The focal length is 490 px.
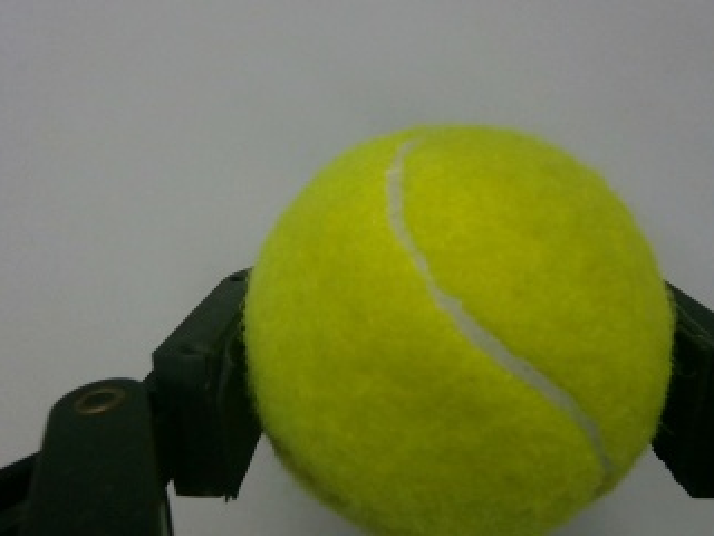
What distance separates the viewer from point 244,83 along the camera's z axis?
0.576ft

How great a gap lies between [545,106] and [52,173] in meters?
0.168

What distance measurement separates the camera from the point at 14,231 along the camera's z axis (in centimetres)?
16.3

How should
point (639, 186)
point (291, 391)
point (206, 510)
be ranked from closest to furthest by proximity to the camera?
point (291, 391) → point (206, 510) → point (639, 186)

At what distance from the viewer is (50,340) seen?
149mm

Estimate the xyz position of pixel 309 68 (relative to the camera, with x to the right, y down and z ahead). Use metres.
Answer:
(-0.017, -0.072, 0.176)

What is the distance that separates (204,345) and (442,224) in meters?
0.039

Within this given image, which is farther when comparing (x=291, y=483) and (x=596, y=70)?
(x=596, y=70)

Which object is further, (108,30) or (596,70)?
(108,30)

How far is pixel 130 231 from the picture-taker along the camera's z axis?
0.522 feet

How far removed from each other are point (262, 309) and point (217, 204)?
10.6 centimetres

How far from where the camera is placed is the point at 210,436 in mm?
68

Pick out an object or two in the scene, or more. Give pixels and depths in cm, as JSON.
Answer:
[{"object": "yellow tennis ball", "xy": [460, 336], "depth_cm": 4.8}]

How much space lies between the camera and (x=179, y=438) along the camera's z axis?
69mm

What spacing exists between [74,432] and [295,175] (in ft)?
0.374

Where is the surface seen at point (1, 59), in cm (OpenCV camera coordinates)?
(-13.0, -7.7, 18.9)

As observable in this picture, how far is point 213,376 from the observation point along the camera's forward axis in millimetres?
68

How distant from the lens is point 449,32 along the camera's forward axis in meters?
0.176
